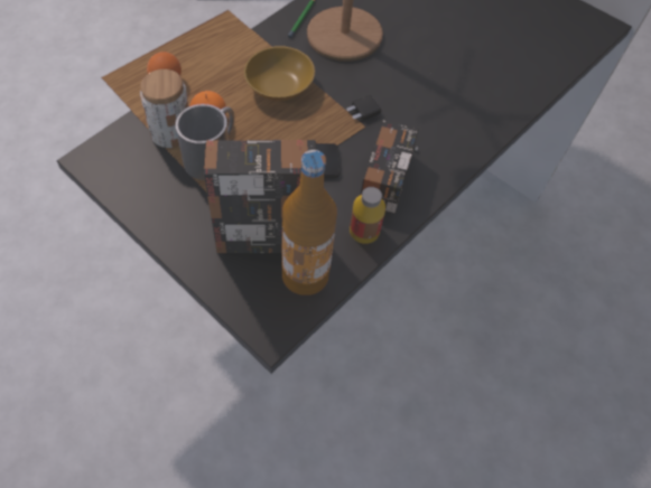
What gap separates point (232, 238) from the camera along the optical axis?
104.6cm

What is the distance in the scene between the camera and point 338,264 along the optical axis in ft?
3.56

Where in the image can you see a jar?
(164, 105)

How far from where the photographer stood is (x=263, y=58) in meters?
1.28

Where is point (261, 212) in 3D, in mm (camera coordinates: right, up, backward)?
(-97, 48, -983)

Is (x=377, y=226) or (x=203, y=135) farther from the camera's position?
(x=203, y=135)

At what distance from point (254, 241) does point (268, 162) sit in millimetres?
183

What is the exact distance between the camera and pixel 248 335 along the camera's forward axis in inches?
39.83

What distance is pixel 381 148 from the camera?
3.696ft

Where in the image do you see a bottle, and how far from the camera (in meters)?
(308, 230), 0.890 meters

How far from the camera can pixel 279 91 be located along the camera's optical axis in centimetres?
127.1

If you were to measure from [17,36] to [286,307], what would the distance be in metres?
1.77

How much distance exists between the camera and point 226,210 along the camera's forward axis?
38.44 inches

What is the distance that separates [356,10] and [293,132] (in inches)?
13.94

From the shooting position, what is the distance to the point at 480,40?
1380 mm

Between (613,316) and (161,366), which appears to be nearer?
(161,366)

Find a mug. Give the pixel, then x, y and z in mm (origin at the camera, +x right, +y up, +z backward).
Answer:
(201, 129), at (-224, 207, -1160)

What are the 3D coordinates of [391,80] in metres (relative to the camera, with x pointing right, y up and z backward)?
(0.129, 0.325, -1.310)

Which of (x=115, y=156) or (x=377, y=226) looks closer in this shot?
(x=377, y=226)

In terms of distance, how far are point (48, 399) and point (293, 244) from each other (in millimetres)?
979
